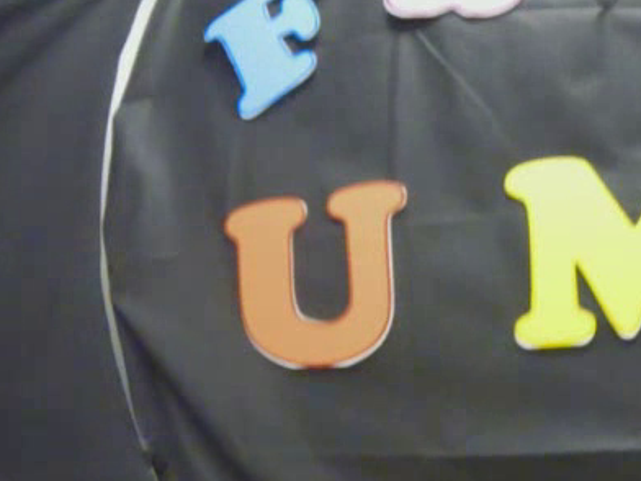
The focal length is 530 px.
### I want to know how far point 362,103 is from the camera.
85.7 cm

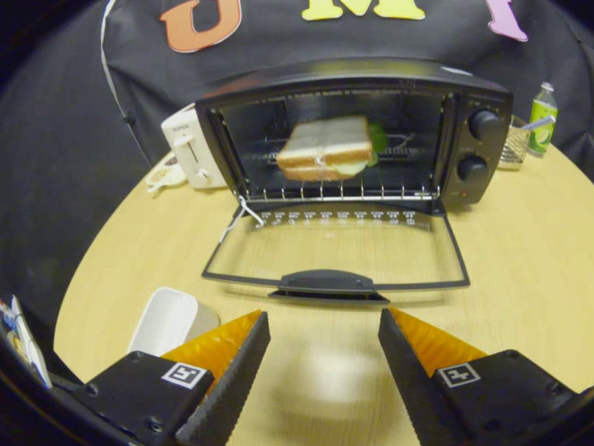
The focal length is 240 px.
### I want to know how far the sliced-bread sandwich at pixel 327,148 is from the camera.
25.0 cm

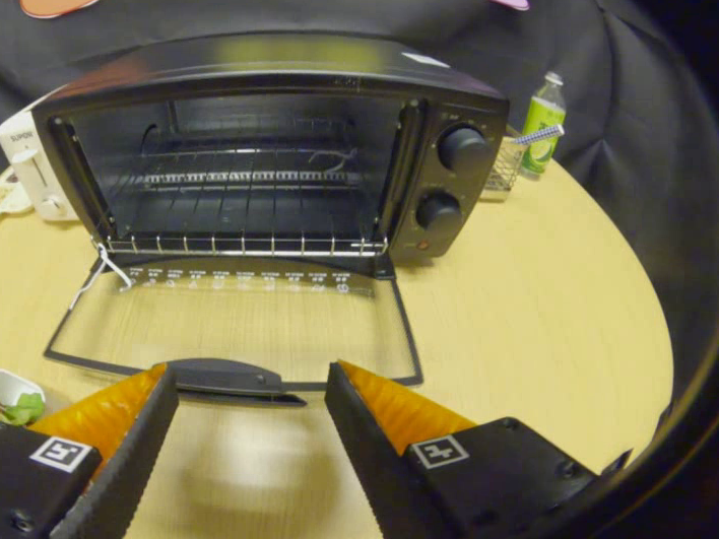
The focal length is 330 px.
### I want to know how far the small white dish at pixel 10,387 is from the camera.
12.8 cm

